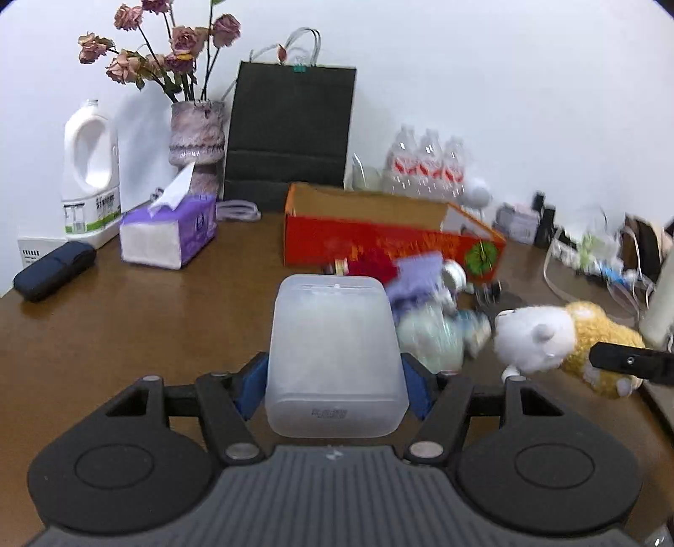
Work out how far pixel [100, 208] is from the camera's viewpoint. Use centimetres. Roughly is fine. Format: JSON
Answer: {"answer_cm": 37}
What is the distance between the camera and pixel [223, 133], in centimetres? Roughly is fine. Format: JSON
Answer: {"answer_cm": 61}
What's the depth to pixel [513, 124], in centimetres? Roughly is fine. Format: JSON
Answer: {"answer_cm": 66}
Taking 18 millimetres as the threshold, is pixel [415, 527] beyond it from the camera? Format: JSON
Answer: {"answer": true}
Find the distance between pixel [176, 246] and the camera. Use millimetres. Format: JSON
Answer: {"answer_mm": 347}
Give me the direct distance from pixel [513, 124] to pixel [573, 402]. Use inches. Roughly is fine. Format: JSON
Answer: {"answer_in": 29}
